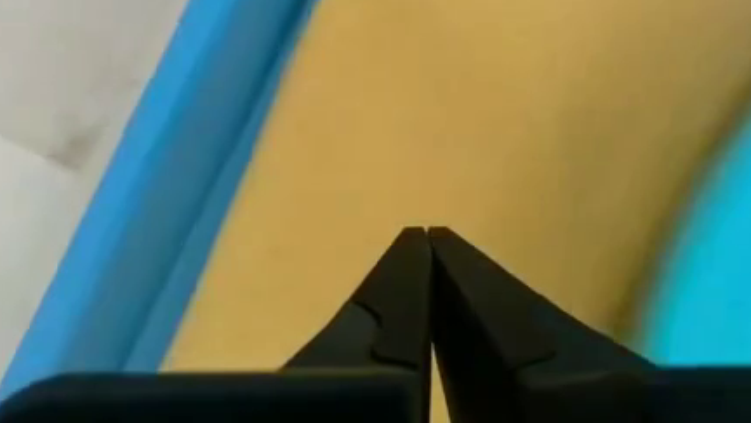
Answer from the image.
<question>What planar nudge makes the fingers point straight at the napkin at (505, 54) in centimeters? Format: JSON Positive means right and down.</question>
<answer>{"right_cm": 2.6, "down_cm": -2.7}</answer>
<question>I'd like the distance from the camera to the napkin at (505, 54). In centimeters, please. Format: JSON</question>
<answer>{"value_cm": 15.0}</answer>
